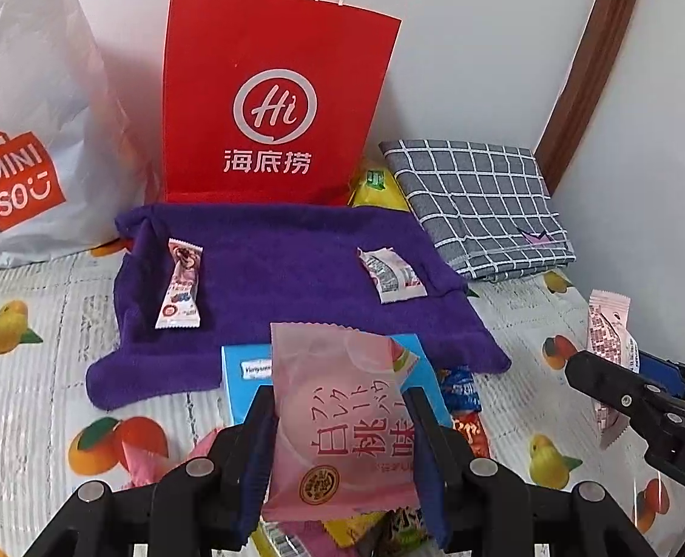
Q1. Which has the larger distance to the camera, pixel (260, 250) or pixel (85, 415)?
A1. pixel (260, 250)

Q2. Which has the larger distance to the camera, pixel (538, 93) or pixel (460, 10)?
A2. pixel (538, 93)

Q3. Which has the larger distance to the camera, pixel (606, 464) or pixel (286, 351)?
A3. pixel (606, 464)

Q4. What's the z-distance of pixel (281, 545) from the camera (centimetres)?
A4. about 15 cm

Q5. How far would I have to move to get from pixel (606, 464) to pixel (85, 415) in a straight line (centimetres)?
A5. about 51 cm

